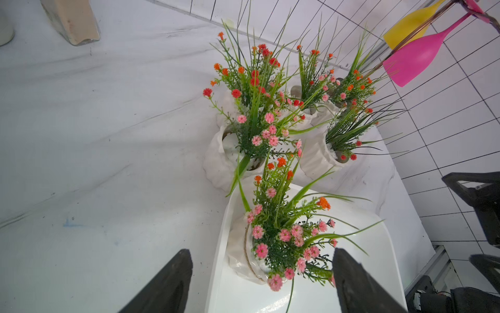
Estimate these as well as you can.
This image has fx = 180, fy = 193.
(1) Along the approach direction, how far is the pot at pixel <219, 161> past the fingertips?
[1] 51 centimetres
[2] 15 centimetres
[3] 8 centimetres
[4] 28 centimetres
Solution: [2] 15 centimetres
(2) Tell me the distance from the viewpoint to the potted gypsophila at pixel <275, 247>.
[1] 8 centimetres
[2] 17 centimetres
[3] 4 centimetres
Solution: [2] 17 centimetres
(3) Where's the pot at pixel <219, 161> relative to the claw, left or right?
[1] left
[2] right
Solution: [1] left
